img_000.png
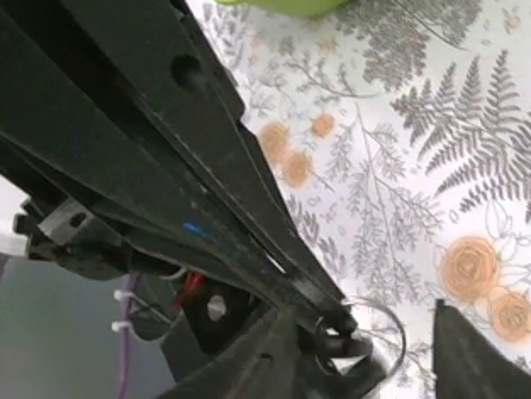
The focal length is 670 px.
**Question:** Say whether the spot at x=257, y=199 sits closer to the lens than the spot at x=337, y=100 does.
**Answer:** Yes.

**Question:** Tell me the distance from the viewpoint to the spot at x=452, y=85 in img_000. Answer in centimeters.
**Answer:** Approximately 43.1 cm.

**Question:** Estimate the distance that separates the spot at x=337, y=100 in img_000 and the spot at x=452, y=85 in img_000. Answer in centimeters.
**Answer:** 10.1 cm

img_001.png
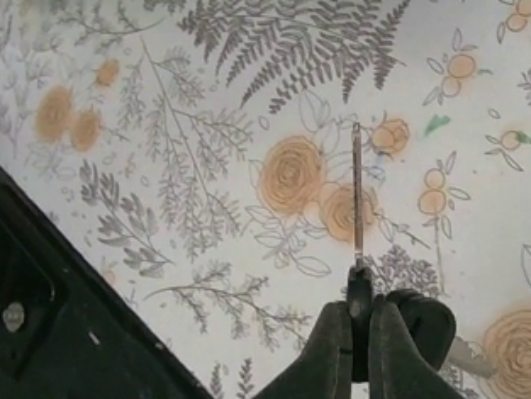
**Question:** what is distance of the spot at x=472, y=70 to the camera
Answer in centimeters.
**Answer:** The depth is 28.1 cm.

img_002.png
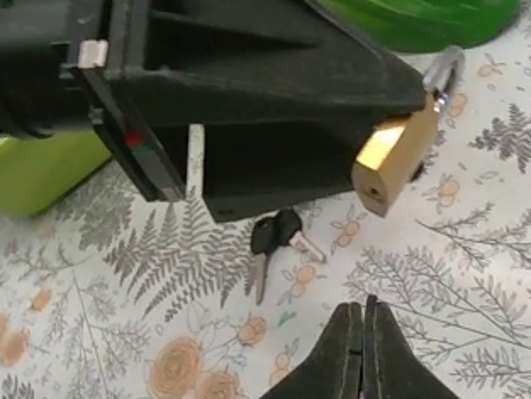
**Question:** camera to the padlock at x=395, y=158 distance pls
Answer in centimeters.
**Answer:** The depth is 19.3 cm.

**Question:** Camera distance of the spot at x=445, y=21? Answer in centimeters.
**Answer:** Its depth is about 38.7 cm.

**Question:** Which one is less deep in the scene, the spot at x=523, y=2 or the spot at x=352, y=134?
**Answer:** the spot at x=352, y=134

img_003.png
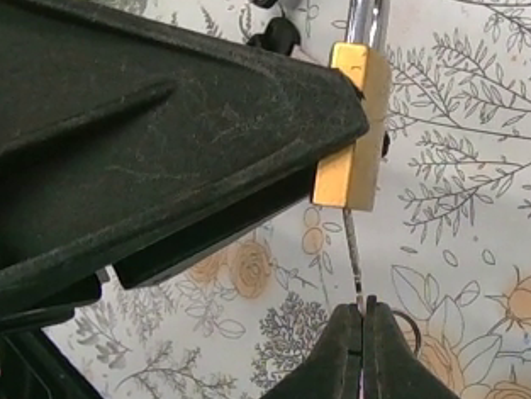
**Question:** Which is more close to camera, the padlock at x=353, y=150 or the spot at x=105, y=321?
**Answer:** It looks like the padlock at x=353, y=150 is nearer.

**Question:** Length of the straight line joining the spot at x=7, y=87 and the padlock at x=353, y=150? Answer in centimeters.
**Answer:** Roughly 6.5 cm in a straight line.

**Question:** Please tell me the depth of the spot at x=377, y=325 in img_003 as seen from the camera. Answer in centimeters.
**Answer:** 12.6 cm, roughly.

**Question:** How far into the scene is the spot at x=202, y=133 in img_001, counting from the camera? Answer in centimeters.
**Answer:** That's 38.0 cm.

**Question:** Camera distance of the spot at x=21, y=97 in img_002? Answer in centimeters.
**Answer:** 22.9 cm, roughly.

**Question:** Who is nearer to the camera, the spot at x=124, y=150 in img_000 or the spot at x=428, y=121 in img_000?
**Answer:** The spot at x=124, y=150 in img_000 is closer to the camera.

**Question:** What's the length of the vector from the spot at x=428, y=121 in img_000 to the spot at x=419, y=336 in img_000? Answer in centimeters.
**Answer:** I'd say 14.3 cm.

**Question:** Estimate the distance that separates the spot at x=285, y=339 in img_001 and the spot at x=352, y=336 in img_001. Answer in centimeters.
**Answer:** It's about 19.6 cm.

